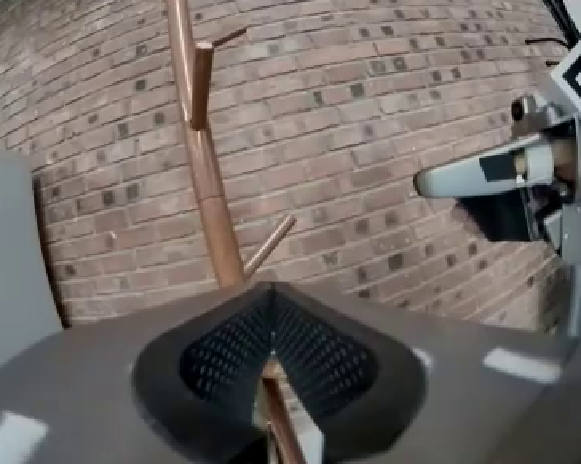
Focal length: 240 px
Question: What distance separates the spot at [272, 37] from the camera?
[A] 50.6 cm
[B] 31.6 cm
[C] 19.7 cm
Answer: [A] 50.6 cm

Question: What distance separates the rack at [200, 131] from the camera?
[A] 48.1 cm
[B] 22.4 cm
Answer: [B] 22.4 cm

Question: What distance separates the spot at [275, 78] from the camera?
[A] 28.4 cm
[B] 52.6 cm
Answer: [B] 52.6 cm

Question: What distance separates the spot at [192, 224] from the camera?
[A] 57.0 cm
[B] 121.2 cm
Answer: [A] 57.0 cm

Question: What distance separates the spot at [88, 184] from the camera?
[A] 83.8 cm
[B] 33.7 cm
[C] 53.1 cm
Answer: [C] 53.1 cm

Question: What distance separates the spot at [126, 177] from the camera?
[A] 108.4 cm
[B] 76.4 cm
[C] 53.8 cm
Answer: [C] 53.8 cm

